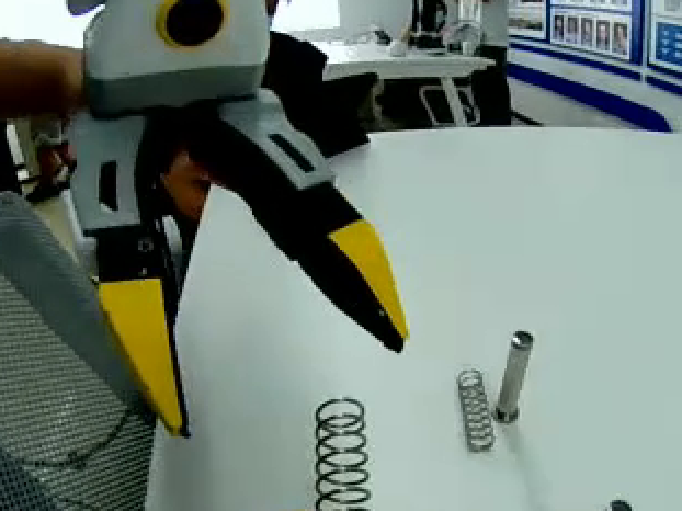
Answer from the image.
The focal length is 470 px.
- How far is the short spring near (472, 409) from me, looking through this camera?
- around 24.8 centimeters
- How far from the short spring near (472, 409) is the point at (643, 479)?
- around 11.2 centimeters
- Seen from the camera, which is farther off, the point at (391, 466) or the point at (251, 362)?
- the point at (251, 362)
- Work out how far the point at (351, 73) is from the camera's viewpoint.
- around 208.8 centimeters
